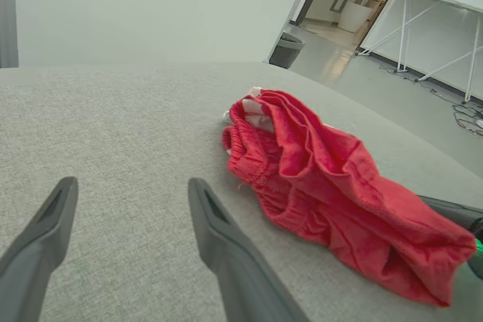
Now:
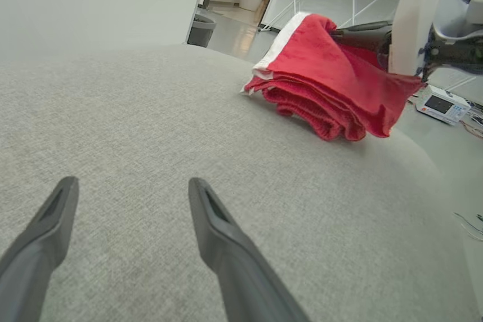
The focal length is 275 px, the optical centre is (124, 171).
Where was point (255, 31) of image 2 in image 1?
[351, 55]
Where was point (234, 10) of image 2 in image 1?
[331, 30]
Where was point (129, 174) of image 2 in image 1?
[192, 161]
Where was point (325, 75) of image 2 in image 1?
moved
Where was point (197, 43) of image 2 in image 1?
[279, 63]
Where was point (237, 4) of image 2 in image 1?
[336, 24]
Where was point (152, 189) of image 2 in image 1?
[207, 174]
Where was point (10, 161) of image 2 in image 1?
[109, 137]
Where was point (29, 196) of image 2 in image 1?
[120, 161]
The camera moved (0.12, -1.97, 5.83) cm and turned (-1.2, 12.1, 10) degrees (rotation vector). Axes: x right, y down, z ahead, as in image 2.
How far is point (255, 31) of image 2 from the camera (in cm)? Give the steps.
In image 1: (351, 55)
Lens distortion: too large to triangulate
Estimated depth ≈ 330.5 cm
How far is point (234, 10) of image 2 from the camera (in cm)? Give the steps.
In image 1: (331, 30)
Lens distortion: too large to triangulate
Estimated depth ≈ 393.5 cm
